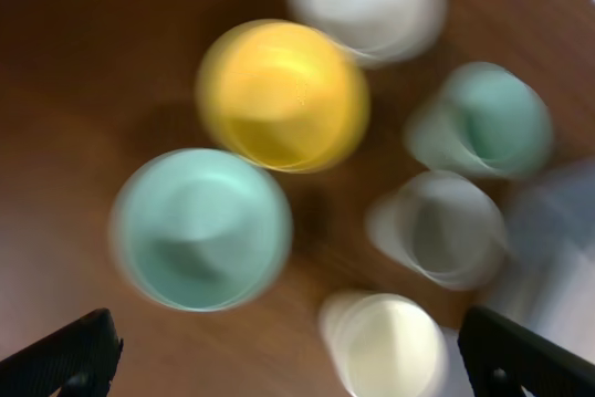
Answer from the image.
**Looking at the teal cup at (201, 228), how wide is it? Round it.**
approx. 0.15 m

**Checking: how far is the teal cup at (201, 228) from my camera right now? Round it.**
approx. 0.31 m

